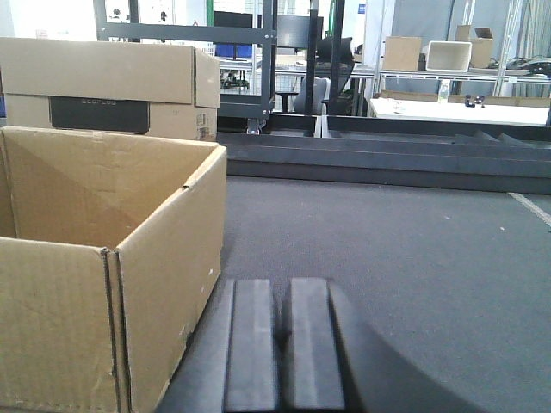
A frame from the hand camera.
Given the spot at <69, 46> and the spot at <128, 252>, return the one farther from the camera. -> The farther one is the spot at <69, 46>.
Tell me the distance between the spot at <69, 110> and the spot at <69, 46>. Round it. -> Roughly 15 cm in a straight line.
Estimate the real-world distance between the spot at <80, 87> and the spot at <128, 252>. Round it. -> 85 cm or so.
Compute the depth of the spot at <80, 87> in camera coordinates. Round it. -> Roughly 101 cm.
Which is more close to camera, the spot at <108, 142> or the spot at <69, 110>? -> Should be the spot at <108, 142>.
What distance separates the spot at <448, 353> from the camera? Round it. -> It's 49 cm away.
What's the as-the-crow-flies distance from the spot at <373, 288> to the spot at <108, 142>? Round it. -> They're about 42 cm apart.
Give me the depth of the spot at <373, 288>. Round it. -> Roughly 61 cm.
